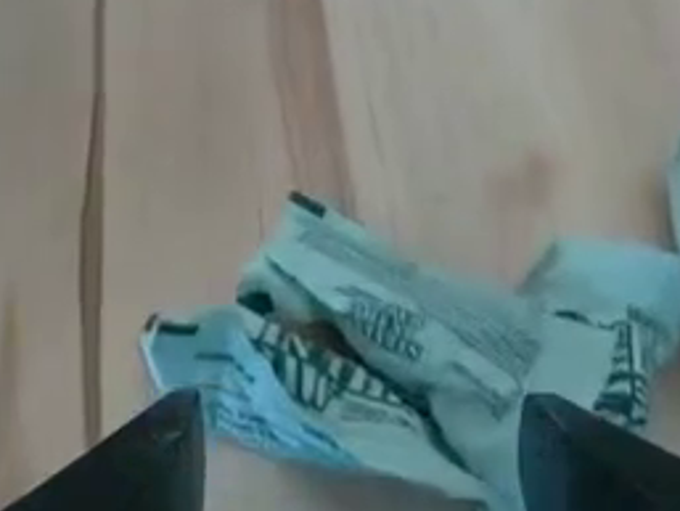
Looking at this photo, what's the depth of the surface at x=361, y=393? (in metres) Around 0.12 m
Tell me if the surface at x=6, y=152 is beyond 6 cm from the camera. Yes
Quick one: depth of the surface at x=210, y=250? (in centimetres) Around 14 cm
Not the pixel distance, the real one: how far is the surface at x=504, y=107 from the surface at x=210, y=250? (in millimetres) Around 64 mm
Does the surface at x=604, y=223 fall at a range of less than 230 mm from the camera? Yes
